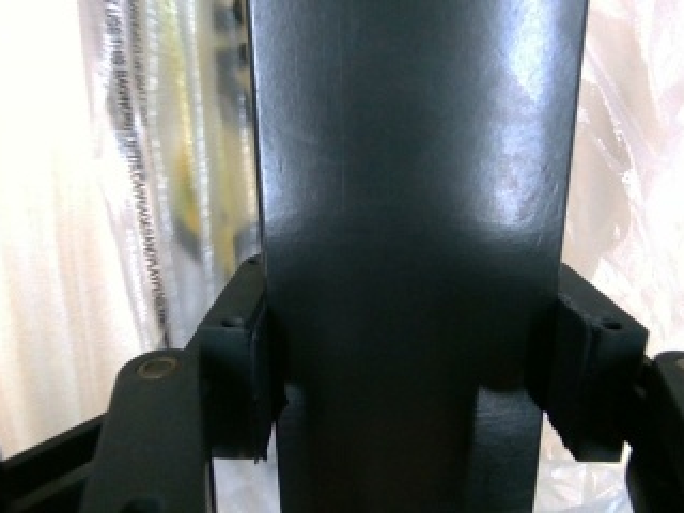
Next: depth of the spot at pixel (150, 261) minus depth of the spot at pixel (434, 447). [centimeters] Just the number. 8.7
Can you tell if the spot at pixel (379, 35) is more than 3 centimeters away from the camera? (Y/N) Y
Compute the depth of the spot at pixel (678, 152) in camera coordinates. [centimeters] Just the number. 16.1
